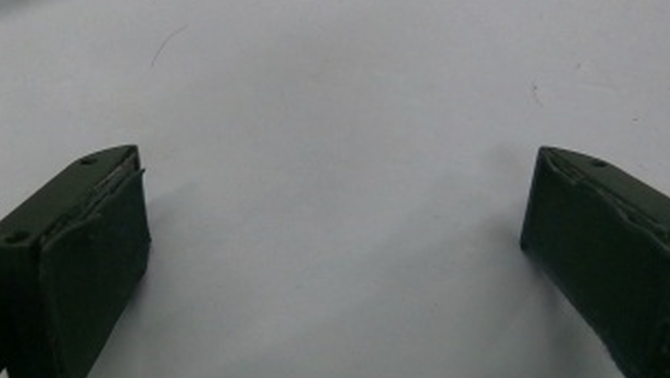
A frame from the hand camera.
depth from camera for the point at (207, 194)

In camera coordinates, the point at (207, 194) has a depth of 10.8 centimetres.

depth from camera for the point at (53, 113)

In camera coordinates, the point at (53, 113) has a depth of 11.3 centimetres.

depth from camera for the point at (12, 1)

In camera coordinates, the point at (12, 1) has a depth of 12.6 centimetres.

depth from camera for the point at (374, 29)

In camera coordinates, the point at (374, 29) has a depth of 13.1 centimetres.

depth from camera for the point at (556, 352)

In camera coordinates, the point at (556, 352) has a depth of 10.0 centimetres.

